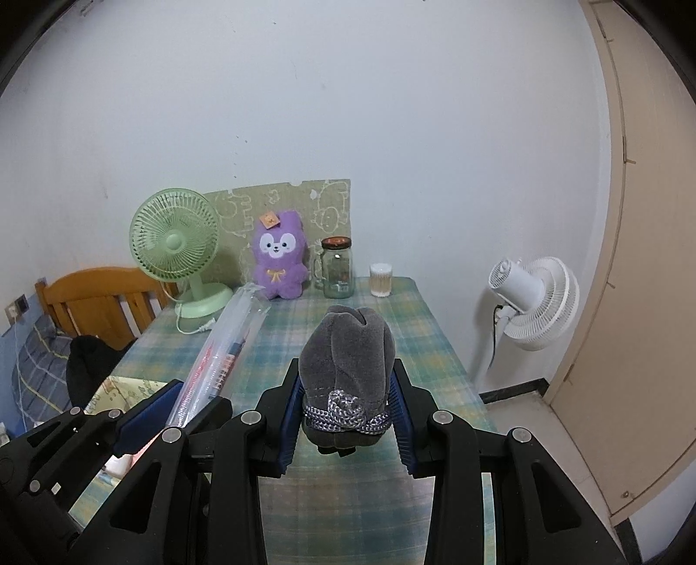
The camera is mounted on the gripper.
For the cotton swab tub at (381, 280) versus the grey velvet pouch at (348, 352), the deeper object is the cotton swab tub.
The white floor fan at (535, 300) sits 611 mm from the camera.
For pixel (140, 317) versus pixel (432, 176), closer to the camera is pixel (432, 176).
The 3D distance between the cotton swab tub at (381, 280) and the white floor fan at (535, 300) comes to 446 mm.
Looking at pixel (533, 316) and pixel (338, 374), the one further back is pixel (533, 316).
